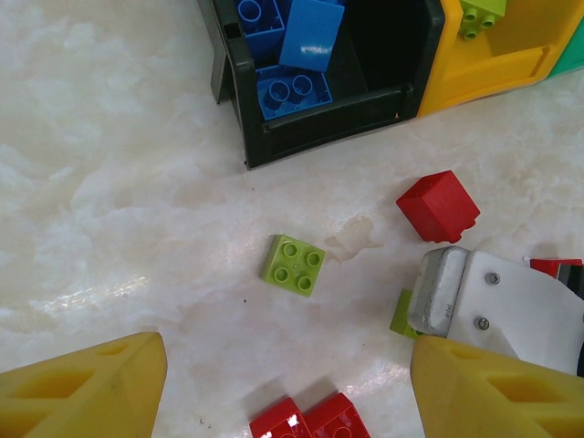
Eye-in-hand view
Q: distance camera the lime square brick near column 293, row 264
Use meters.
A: 0.225
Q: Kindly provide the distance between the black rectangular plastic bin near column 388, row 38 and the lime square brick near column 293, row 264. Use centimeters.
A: 15.4
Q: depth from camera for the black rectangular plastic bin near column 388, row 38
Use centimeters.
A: 22.5
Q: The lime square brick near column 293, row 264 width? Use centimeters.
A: 3.4
